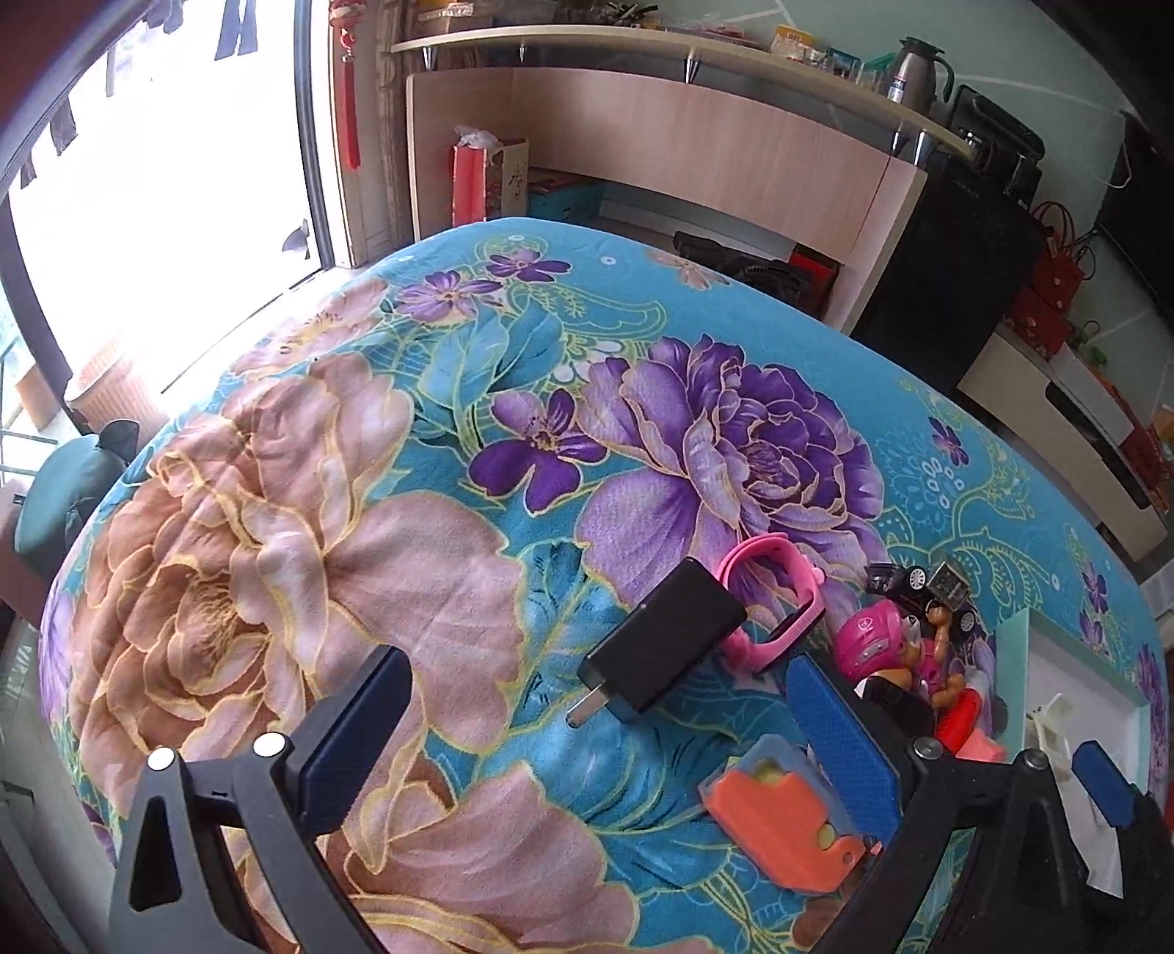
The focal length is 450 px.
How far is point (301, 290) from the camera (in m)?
1.074
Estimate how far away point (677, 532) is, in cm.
20.4
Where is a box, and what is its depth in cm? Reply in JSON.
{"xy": [486, 177], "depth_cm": 92.9}
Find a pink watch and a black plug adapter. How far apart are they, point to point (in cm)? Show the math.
Pink watch: pixel (743, 654), depth ~ 15.9 cm
Black plug adapter: pixel (690, 610), depth ~ 14.2 cm
Offset across the image ~ 3.3 cm
Depth offset = 15.9 - 14.2 = 1.7 cm
Straight-line distance = sqrt(offset across the image**2 + depth offset**2) = sqrt(3.3**2 + 1.7**2) = 3.7 cm
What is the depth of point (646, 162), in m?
1.061
